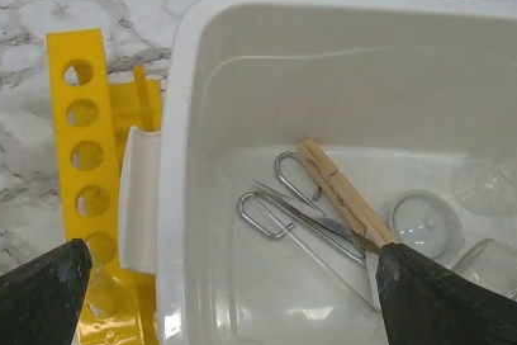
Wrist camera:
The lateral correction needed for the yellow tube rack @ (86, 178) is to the left.
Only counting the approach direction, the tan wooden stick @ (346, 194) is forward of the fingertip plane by 18.3 cm.
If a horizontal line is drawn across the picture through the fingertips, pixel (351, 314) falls below it.
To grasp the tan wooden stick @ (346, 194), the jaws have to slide right.
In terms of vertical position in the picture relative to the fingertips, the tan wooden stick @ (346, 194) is further up.
